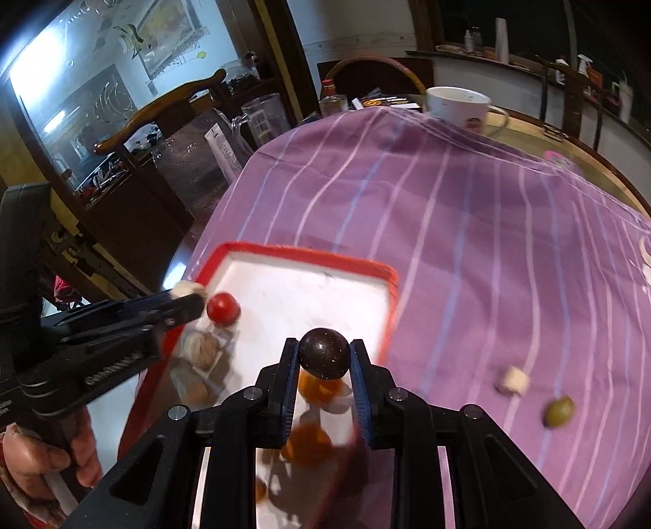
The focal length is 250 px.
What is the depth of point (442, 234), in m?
0.234
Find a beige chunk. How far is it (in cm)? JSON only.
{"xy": [514, 383], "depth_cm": 12.9}
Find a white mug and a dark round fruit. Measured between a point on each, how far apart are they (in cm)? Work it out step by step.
White mug: pixel (462, 107), depth: about 24.5 cm
Dark round fruit: pixel (324, 351), depth: about 10.5 cm
Offset across the image: about 33.3 cm
Depth offset = 24.5 - 10.5 = 14.0 cm
Straight-line distance = sqrt(offset across the image^2 + depth offset^2) = sqrt(33.3^2 + 14.0^2) = 36.1 cm
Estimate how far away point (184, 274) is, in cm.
30.5
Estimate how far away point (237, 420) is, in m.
0.063
